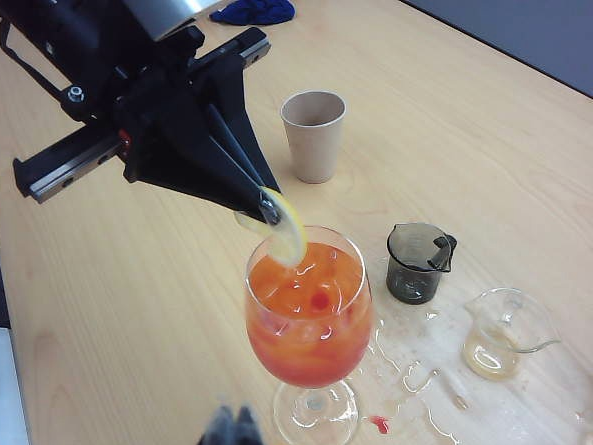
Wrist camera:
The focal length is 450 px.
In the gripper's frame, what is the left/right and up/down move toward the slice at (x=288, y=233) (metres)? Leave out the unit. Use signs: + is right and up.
[0.011, -0.043]
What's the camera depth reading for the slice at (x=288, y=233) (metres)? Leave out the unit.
0.243
